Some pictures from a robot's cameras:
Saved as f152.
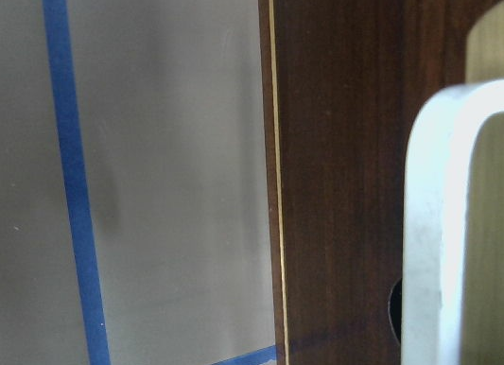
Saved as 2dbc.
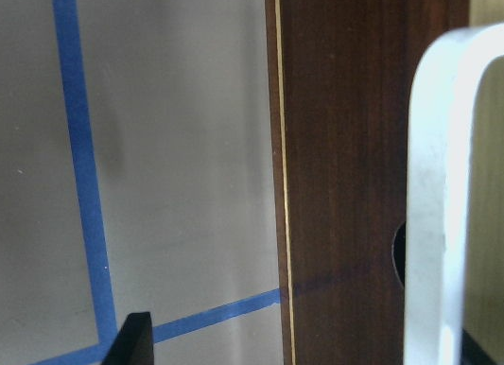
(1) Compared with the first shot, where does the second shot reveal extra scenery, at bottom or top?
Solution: Bottom
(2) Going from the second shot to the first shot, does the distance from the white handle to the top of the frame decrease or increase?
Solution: Increase
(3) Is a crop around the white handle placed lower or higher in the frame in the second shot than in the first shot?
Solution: Higher
